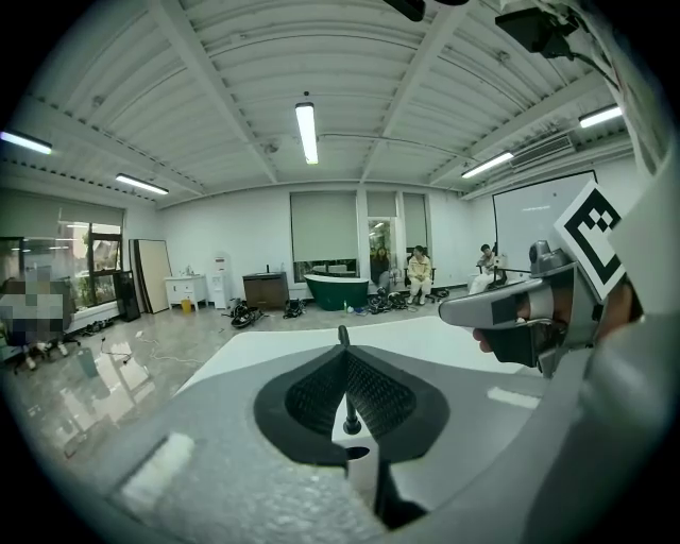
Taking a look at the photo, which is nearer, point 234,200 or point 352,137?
point 352,137

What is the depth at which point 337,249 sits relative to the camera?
11.845 ft

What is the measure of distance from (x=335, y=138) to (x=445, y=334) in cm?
276.3

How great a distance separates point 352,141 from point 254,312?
3219 mm

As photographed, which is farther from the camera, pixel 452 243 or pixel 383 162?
pixel 452 243

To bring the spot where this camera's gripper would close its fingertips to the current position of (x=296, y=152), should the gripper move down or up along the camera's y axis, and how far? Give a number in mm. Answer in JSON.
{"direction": "up", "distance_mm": 2023}

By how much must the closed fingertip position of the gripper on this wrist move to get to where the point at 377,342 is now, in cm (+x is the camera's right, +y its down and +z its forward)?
(21.7, 43.2, 87.9)

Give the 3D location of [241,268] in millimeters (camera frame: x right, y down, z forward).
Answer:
(-2251, -14, 3216)

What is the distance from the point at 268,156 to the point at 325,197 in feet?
4.88

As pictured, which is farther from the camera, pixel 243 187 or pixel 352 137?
pixel 243 187

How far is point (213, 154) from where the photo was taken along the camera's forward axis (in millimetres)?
1825

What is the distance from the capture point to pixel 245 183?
2881mm

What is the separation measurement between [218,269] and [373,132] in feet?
12.80

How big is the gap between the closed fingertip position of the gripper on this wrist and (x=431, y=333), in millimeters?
1089

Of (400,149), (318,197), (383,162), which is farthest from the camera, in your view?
(318,197)

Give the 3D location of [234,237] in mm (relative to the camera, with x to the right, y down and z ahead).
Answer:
(-2416, -698, 3131)

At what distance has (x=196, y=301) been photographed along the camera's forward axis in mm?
2802

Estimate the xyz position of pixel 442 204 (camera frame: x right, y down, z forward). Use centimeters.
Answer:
(258.3, -168.3, 364.6)

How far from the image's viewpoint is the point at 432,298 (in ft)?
10.11

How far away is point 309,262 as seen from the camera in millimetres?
3562

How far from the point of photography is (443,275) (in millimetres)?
3798

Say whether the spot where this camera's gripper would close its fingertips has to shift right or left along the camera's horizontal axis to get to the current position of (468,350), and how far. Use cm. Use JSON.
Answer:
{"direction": "right", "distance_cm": 66.4}

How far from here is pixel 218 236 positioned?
3.07m

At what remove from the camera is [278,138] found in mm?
1708

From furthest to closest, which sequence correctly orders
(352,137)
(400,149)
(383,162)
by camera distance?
(383,162), (400,149), (352,137)

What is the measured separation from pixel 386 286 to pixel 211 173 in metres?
4.19

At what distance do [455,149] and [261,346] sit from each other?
378.8 centimetres
